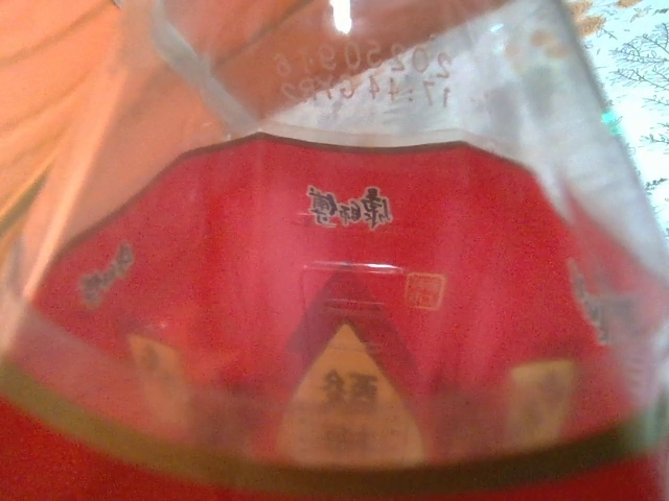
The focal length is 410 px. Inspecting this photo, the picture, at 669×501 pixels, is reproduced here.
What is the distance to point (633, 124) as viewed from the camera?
0.914 ft

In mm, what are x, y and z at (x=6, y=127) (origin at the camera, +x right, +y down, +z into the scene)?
(-424, -158, 522)

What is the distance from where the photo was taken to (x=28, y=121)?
0.54m

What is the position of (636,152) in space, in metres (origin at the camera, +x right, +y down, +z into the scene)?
(0.197, -0.063, 0.264)

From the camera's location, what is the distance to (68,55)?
1.959 feet

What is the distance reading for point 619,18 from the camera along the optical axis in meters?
0.35

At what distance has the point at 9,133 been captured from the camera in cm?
52.3

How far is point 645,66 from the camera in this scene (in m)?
0.30

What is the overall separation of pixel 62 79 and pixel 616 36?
0.68 meters

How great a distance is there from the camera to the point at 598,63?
13.16 inches

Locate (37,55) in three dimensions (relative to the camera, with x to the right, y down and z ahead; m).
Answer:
(-0.416, -0.271, 0.563)

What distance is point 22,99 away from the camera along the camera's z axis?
21.30 inches

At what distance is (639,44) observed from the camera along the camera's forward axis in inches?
12.64
